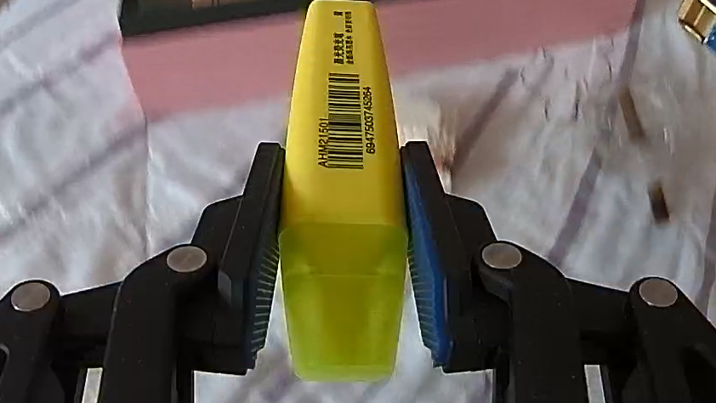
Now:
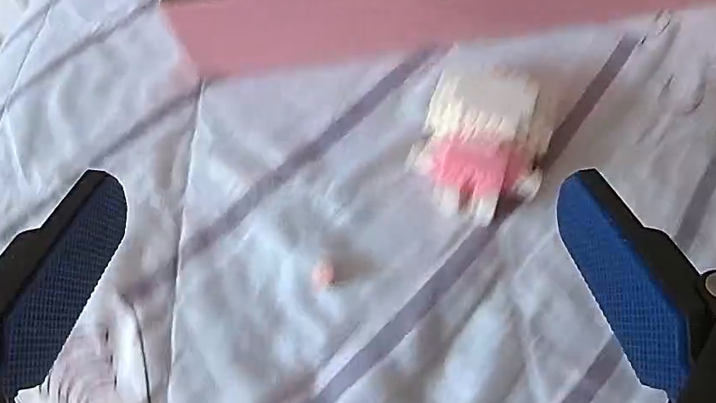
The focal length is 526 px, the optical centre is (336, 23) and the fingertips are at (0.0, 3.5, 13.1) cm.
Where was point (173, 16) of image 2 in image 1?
[127, 59]
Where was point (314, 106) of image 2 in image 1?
[252, 134]
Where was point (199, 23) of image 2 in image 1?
[151, 65]
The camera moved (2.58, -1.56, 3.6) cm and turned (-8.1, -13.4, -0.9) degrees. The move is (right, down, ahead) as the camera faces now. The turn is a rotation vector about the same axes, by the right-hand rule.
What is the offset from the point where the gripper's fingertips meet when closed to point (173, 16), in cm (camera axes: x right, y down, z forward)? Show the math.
Same point in image 1: (127, 59)
Lens distortion: small
Without the rotation = (127, 59) rotated by (8.1, 13.4, 0.9) degrees = (260, -18)
Shift in x = 260 - 173 = 87 px
Pixels from centre = 260 - 336 = -76 px
Depth = (focal length * move right - pixels from centre * move ahead) / shift = (526 * 2.58 - (-76) * 3.6) / 87 = (1357.08 - (-273.6)) / 87 = 1630.68 / 87 = 18.7 cm
Right of the camera ~ -6.0 cm
Down from the camera ~ -0.3 cm
Offset = (right, down, depth) - fingertips = (-6.0, -0.3, 18.7) - (0.0, 3.5, 13.1) = (-6.0, -3.8, 5.6) cm
Between the fingers? no
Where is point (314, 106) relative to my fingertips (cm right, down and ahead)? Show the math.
Same point in image 1: (252, 134)
Lens distortion: small
Without the rotation = (252, 134) rotated by (8.1, 13.4, 0.9) degrees = (375, 57)
Shift in x = 375 - 314 = 61 px
Pixels from centre = 375 - 336 = 39 px
Depth = (focal length * move right - pixels from centre * move ahead) / shift = (526 * 2.58 - 39 * 3.6) / 61 = (1357.08 - 140.4) / 61 = 1216.68 / 61 = 19.9 cm
Right of the camera = (x - centre x) * depth / focal length = (314 - 336) * 19.9 / 526 = -0.8 cm
Down from the camera = (y - centre y) * depth / focal length = (106 - 23) * 19.9 / 526 = 3.1 cm
Offset = (right, down, depth) - fingertips = (-0.8, 3.1, 19.9) - (0.0, 3.5, 13.1) = (-0.8, -0.4, 6.8) cm
Between the fingers? no
